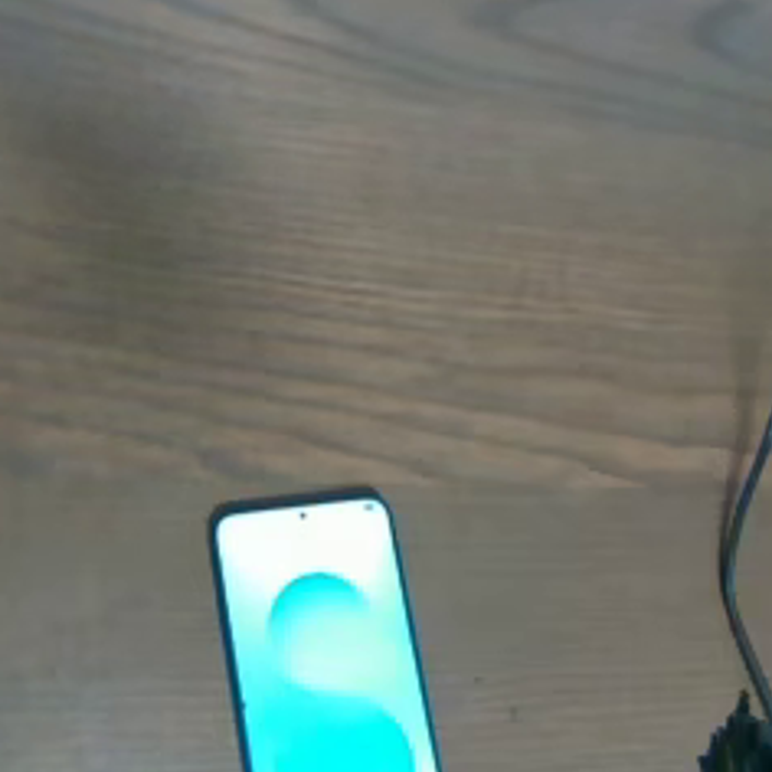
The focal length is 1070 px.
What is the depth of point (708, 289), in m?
0.531
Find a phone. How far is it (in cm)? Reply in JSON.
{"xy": [318, 636], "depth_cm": 40.7}
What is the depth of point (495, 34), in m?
0.540
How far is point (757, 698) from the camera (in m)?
0.467
